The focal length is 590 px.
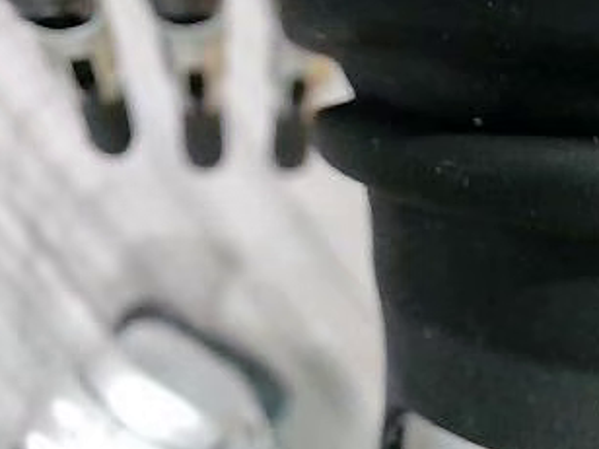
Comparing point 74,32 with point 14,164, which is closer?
point 74,32

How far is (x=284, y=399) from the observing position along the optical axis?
563 millimetres

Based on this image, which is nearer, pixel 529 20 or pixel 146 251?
pixel 529 20

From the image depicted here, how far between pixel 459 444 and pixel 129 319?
1.581 ft

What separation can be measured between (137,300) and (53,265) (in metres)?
0.082

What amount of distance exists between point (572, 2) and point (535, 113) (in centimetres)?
1.2

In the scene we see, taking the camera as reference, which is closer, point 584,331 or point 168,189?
point 584,331

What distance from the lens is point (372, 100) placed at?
7.9cm

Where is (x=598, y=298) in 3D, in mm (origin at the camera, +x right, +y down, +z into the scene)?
(33, 8, 70)

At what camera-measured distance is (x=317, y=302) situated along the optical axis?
22.98 inches

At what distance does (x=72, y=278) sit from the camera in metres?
0.511

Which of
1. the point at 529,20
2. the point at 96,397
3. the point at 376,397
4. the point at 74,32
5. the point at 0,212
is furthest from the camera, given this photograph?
the point at 376,397

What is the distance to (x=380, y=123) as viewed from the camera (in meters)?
0.077

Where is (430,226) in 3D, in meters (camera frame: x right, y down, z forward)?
(0.016, 0.000, 0.075)

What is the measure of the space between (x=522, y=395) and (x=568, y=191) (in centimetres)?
2.7

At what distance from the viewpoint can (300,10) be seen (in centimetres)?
7.9

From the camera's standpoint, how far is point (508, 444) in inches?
3.03

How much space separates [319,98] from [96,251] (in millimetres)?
414

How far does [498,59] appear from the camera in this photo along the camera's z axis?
0.065 metres

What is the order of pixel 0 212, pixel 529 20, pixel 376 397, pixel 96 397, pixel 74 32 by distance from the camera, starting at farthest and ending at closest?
pixel 376 397 → pixel 0 212 → pixel 96 397 → pixel 74 32 → pixel 529 20

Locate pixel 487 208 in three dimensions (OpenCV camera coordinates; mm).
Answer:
(20, -1, 69)

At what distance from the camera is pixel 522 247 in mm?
70
